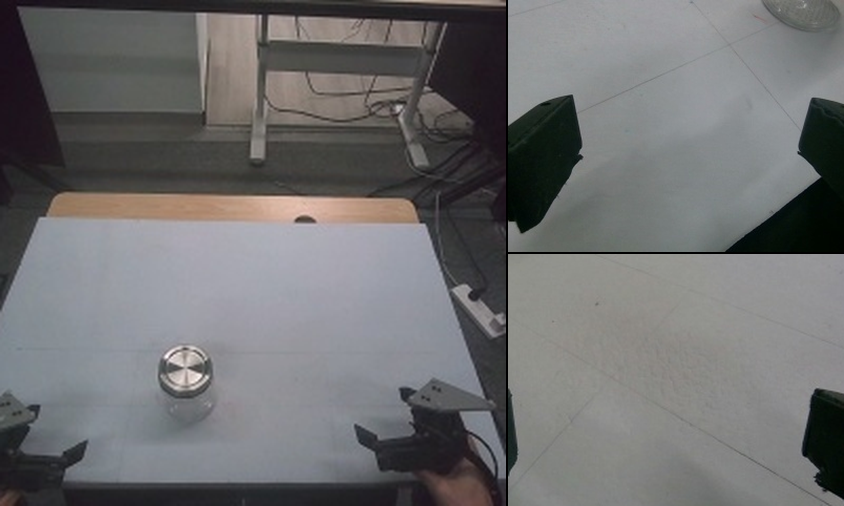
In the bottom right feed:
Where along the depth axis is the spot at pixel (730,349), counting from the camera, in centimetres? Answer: 19.3 cm
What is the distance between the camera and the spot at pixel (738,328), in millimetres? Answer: 203 mm
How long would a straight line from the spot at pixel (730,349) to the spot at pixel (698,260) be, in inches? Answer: 3.8 in
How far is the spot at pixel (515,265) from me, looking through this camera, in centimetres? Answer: 23.6 cm
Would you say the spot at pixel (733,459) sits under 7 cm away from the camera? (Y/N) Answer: N
